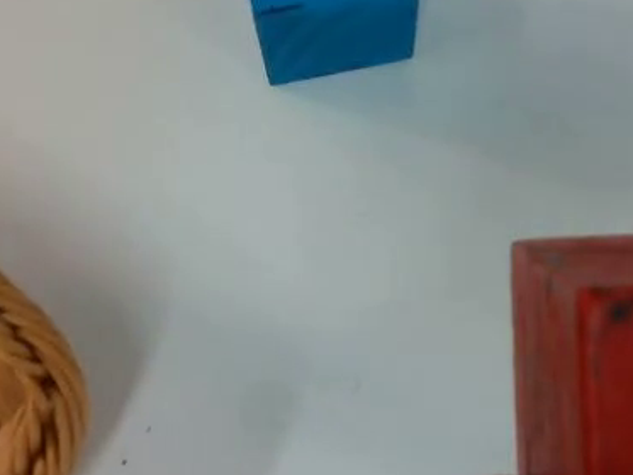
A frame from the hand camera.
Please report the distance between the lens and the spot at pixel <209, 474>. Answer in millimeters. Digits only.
315

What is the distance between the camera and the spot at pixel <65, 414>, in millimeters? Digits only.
261

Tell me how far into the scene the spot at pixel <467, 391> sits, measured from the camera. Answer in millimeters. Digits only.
319

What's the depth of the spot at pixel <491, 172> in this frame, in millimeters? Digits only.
339

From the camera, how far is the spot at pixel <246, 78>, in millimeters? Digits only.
351

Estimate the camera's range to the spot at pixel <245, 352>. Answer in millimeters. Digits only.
325

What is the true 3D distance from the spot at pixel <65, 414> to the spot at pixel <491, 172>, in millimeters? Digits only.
158

